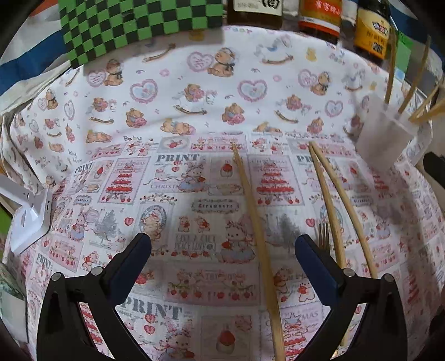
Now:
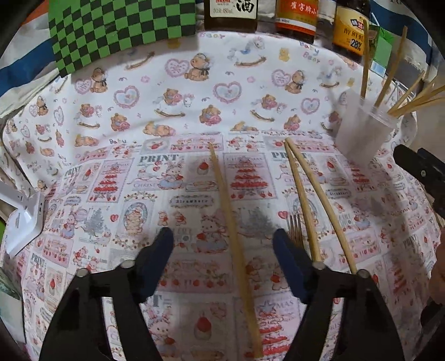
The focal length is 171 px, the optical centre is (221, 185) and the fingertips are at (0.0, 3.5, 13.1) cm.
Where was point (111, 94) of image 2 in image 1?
[127, 88]
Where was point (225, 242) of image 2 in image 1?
[252, 251]
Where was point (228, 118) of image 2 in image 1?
[251, 118]
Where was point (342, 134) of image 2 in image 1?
[363, 139]
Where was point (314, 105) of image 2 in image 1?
[338, 108]
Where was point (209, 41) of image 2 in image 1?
[235, 35]
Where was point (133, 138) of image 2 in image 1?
[149, 135]
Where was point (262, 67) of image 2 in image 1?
[289, 66]
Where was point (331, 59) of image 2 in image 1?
[355, 62]
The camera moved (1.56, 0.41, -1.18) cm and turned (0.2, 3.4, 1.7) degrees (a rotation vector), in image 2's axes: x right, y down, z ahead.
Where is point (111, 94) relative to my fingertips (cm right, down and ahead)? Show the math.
Match in image 1: (127, 88)
Lens distortion: too large to triangulate
Depth ~ 16.6 cm
Right of the camera ~ -14.4 cm
Down from the camera ~ -11.9 cm
Offset = (right, down, depth) - fingertips = (-14.4, -11.9, 16.6) - (0.0, 3.5, 13.1) = (-14.4, -15.4, 3.5) cm
If I closed now, would that point be between the fingertips? no
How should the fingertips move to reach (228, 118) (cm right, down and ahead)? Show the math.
Match in image 1: (251, 118)
Lens distortion: too large to triangulate
Depth ~ 23.3 cm
Right of the camera ~ 1.0 cm
Down from the camera ~ -9.6 cm
Offset = (right, down, depth) - fingertips = (1.0, -9.6, 23.3) - (0.0, 3.5, 13.1) = (1.0, -13.1, 10.2) cm
If I closed now, would that point be between the fingertips? no
